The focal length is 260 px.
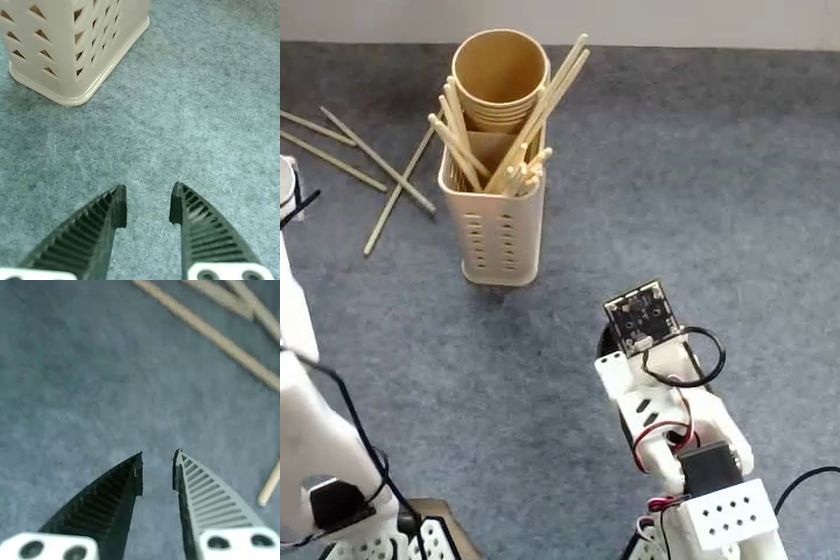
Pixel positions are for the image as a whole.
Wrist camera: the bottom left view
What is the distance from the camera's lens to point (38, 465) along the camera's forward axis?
204mm

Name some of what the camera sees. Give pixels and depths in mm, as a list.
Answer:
- loose sticks [221, 338]: 182 mm

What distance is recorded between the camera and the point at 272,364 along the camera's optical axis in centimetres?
17.3

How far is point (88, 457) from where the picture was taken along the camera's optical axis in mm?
196

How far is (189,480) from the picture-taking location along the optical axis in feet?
0.340

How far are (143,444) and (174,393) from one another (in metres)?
0.043

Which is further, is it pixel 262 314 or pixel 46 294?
pixel 46 294

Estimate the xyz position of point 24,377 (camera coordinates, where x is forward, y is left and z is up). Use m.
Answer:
(0.212, 0.089, 0.033)

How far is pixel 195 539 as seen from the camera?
0.075m

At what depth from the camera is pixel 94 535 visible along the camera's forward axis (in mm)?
81

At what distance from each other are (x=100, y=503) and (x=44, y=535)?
22mm

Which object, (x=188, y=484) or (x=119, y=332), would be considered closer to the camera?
(x=188, y=484)

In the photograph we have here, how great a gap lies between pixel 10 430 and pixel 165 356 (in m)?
0.131

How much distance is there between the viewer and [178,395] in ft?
0.605

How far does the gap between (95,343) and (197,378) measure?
0.267 ft

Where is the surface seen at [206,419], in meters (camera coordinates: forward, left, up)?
(0.179, -0.046, 0.000)

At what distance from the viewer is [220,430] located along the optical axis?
0.176 meters
